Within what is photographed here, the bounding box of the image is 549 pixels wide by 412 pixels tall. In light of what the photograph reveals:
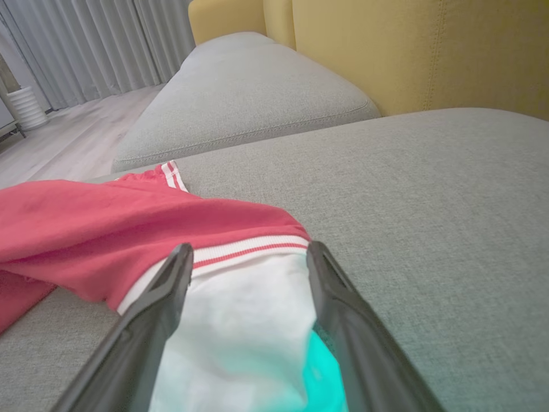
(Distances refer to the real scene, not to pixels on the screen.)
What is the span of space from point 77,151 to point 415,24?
198.2 cm

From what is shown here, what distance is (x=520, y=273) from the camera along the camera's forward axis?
0.160 meters

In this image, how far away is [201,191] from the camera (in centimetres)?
26.6

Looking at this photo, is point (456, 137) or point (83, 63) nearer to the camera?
point (456, 137)

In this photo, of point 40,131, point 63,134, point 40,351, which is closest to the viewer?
point 40,351

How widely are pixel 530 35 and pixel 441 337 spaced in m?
0.536

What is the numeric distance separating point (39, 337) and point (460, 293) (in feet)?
0.800

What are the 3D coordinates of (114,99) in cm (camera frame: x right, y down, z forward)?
(-182.2, -121.8, 312.2)

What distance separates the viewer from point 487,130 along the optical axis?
0.310 metres

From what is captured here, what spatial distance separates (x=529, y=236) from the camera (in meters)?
0.181

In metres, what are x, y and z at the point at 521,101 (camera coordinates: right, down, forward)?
(0.408, -0.172, 0.506)

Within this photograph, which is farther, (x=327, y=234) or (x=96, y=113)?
(x=96, y=113)

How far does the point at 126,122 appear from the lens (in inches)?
83.98

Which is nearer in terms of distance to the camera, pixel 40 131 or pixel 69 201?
pixel 69 201

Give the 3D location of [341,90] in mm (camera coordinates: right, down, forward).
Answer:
(134, -234, 608)

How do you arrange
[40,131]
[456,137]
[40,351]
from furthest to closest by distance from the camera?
[40,131] > [456,137] > [40,351]

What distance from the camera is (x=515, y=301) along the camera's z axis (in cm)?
14.7

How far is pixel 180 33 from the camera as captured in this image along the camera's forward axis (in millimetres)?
3144

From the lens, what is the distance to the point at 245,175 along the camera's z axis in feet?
0.929

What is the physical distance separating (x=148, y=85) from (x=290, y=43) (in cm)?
250.6

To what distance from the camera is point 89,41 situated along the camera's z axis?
303.1 centimetres

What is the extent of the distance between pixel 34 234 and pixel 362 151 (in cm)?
28.3

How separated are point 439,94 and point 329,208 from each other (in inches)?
15.78
